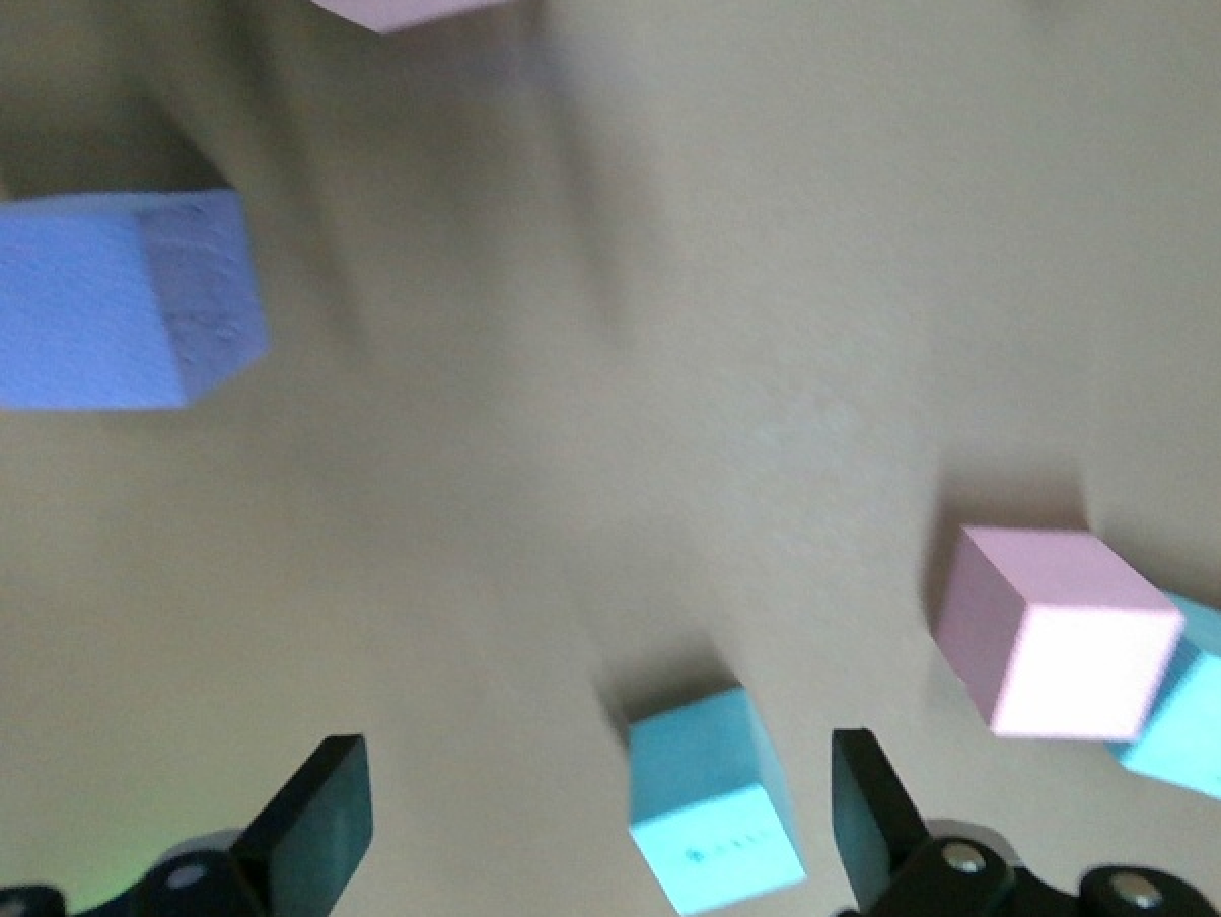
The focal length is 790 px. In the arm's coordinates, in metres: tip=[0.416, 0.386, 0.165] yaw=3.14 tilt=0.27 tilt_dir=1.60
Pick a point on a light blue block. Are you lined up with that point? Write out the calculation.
Light blue block: at (714, 830)
Going straight down, the gripper lands at: (618, 447)
Offset right in the image ≈ 0.037 m
Offset up in the image ≈ -0.149 m
Image right, in the arm's axes = (cos(yaw), sin(yaw)) = (cos(3.14), sin(3.14)) = (-1.000, 0.002)
Image up, in the arm's axes = (-sin(yaw), cos(yaw)) = (-0.002, -1.000)
Move = offset right · image right + offset up · image up = 0.037 · (-1.000, 0.002) + (-0.149) · (-0.002, -1.000) = (-0.037, 0.149) m
Target = tip + move = (0.416, 0.386) + (-0.037, 0.149) = (0.379, 0.535) m
Length of the move = √((-0.037)² + 0.149²) = 0.154 m
Lined up (within 0.02 m)? 0.154 ≥ 0.02, so no
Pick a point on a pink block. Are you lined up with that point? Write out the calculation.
Pink block: at (1057, 636)
Going straight down, the gripper lands at: (618, 447)
Offset right in the image ≈ 0.162 m
Offset up in the image ≈ -0.055 m
Image right, in the arm's axes = (cos(yaw), sin(yaw)) = (cos(3.14), sin(3.14)) = (-1.000, 0.002)
Image up, in the arm's axes = (-sin(yaw), cos(yaw)) = (-0.002, -1.000)
Move = offset right · image right + offset up · image up = 0.162 · (-1.000, 0.002) + (-0.055) · (-0.002, -1.000) = (-0.162, 0.055) m
Target = tip + move = (0.416, 0.386) + (-0.162, 0.055) = (0.254, 0.441) m
Length of the move = √((-0.162)² + 0.055²) = 0.171 m
Lined up (within 0.02 m)? 0.171 ≥ 0.02, so no
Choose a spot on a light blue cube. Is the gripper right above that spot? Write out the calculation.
Light blue cube: at (128, 291)
Going straight down, the gripper lands at: (618, 447)
Offset right in the image ≈ -0.143 m
Offset up in the image ≈ 0.077 m
Image right, in the arm's axes = (cos(yaw), sin(yaw)) = (cos(3.14), sin(3.14)) = (-1.000, 0.002)
Image up, in the arm's axes = (-sin(yaw), cos(yaw)) = (-0.002, -1.000)
Move = offset right · image right + offset up · image up = -0.143 · (-1.000, 0.002) + 0.077 · (-0.002, -1.000) = (0.143, -0.077) m
Target = tip + move = (0.416, 0.386) + (0.143, -0.077) = (0.559, 0.309) m
Length of the move = √(0.143² + (-0.077)²) = 0.162 m
Lined up (within 0.02 m)? 0.162 ≥ 0.02, so no
